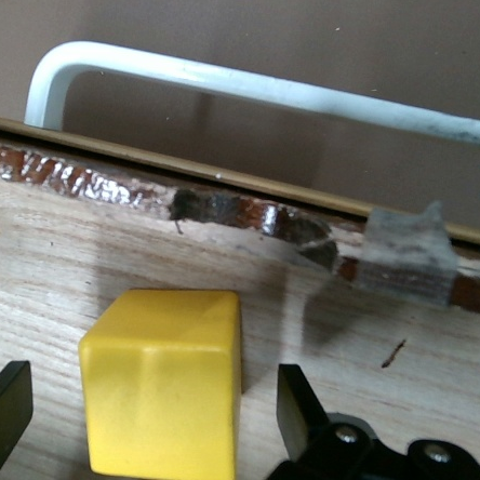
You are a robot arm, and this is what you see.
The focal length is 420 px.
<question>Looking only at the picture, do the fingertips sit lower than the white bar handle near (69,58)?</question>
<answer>yes</answer>
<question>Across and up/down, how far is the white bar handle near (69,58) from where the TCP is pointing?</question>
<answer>2.7 centimeters to the left, 11.5 centimeters up</answer>
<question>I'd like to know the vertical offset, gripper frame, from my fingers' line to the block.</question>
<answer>2.1 centimeters up</answer>
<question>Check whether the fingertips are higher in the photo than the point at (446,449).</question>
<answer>yes</answer>
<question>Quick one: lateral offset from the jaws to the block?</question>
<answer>0.2 centimeters to the right</answer>
